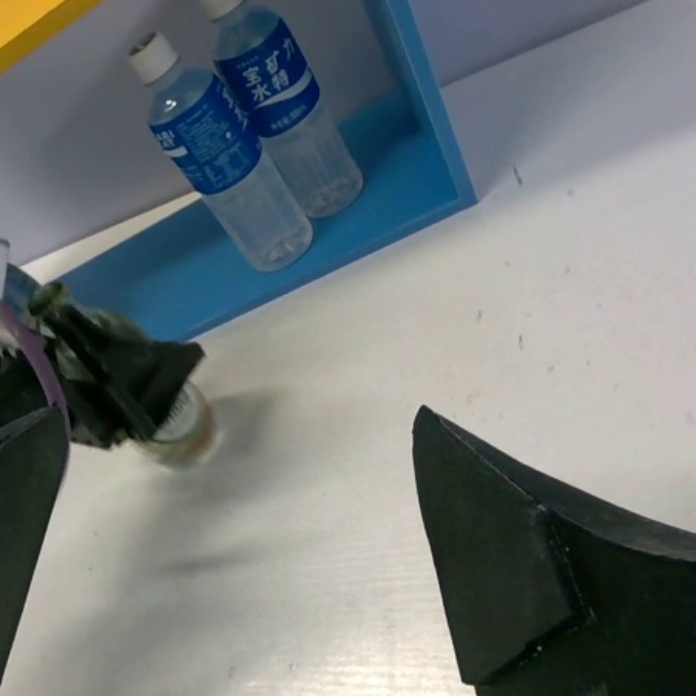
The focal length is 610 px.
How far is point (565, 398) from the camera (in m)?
0.354
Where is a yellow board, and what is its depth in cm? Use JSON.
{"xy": [27, 13], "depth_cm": 38.8}
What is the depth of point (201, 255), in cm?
61.6
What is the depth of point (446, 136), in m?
0.431
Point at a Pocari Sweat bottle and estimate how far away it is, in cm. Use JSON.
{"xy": [199, 125], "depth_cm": 42.9}
